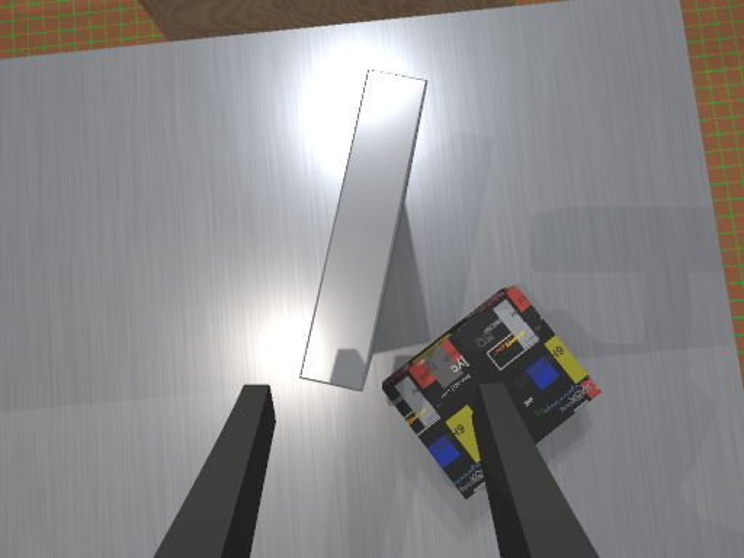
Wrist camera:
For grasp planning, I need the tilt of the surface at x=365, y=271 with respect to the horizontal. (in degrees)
~0°
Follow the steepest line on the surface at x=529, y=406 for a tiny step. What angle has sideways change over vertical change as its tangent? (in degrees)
~90°
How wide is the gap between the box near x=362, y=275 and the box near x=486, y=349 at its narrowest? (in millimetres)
~18 mm
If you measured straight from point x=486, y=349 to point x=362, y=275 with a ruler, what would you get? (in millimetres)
~149 mm
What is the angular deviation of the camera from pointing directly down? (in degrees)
~5°
